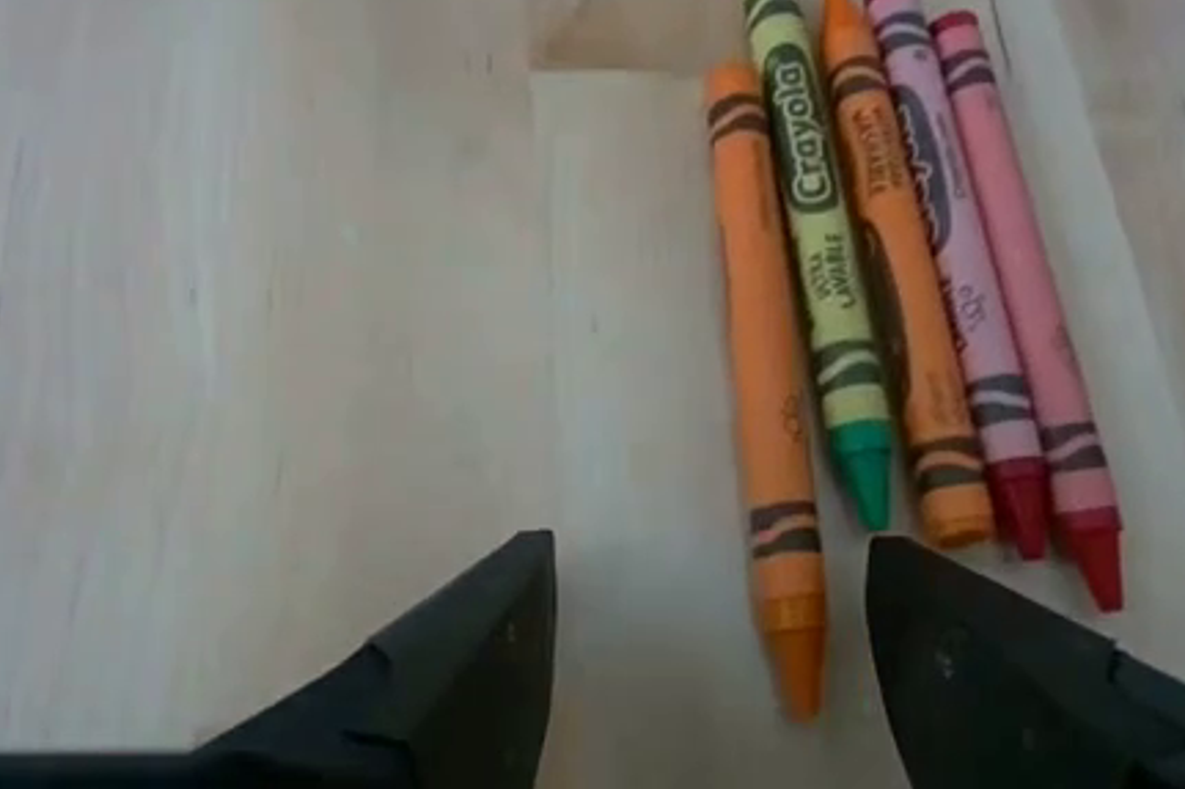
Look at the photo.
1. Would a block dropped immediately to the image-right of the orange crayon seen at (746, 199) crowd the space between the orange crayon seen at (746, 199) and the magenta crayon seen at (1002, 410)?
Yes
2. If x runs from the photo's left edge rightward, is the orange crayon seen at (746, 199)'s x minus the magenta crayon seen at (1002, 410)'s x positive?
No
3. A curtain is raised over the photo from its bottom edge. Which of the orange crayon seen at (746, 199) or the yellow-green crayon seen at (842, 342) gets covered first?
The yellow-green crayon
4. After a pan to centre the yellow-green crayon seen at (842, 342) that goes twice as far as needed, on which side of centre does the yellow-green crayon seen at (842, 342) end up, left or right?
Left
